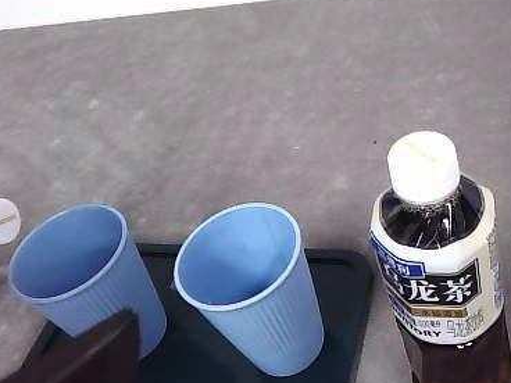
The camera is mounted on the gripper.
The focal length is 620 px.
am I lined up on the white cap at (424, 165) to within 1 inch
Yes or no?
no
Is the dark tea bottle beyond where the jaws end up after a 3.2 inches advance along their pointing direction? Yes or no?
yes
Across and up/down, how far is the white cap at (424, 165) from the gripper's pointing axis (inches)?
Aligning the claw with the white cap at (424, 165) in the gripper frame takes 1.5 inches to the right and 0.8 inches down.
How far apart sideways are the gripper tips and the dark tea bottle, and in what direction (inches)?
The arm's lateral step to align the jaws with the dark tea bottle is 1.8 inches to the right.
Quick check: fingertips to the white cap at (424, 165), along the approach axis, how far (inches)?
Depth-wise, along the approach, the white cap at (424, 165) lies in front of the fingers by 5.8 inches.
